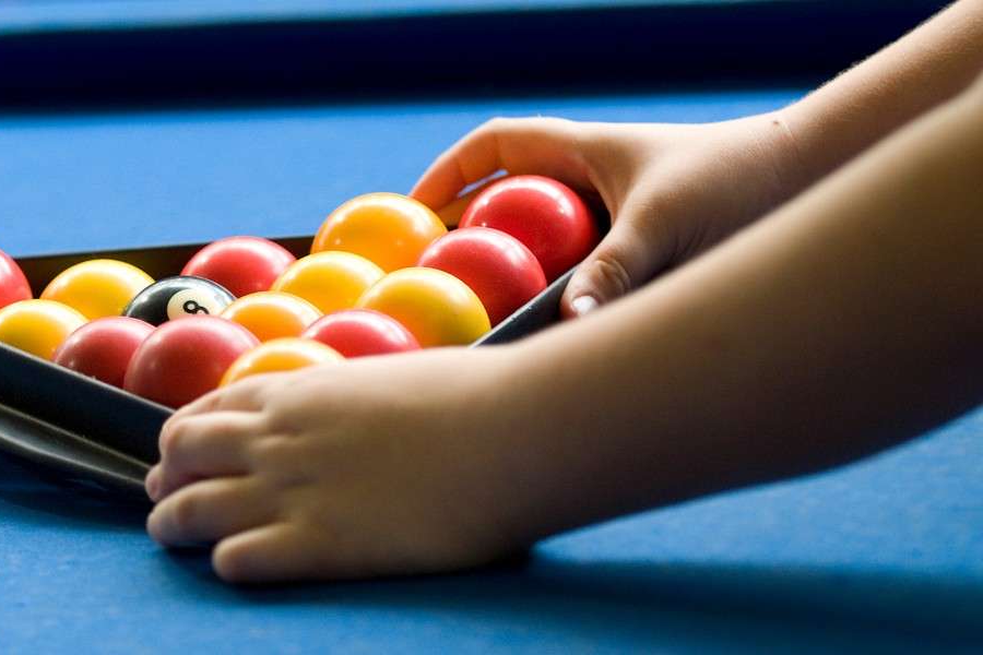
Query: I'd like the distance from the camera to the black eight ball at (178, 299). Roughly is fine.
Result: It's 95 cm away.
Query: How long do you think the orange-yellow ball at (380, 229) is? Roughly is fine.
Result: 5 cm.
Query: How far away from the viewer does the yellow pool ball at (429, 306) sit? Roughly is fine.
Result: Maybe 90 cm.
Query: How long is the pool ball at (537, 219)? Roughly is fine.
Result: About 5 cm, I think.
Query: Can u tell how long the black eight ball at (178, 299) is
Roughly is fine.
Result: About 4 cm, I think.
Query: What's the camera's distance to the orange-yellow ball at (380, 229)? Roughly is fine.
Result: Around 102 cm.
